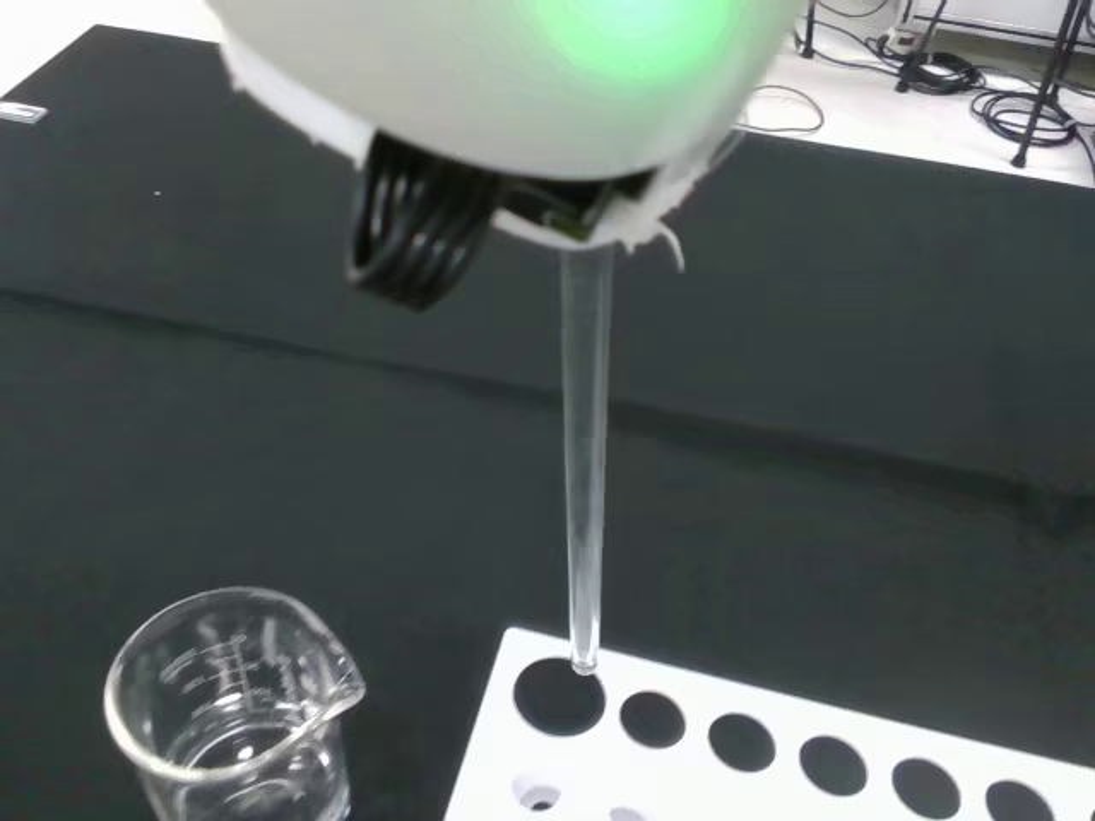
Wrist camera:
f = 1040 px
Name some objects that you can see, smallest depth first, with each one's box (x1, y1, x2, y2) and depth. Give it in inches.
clear glass beaker: [104, 588, 364, 821], 14.9 in
black tripod stand: [1011, 0, 1092, 168], 89.7 in

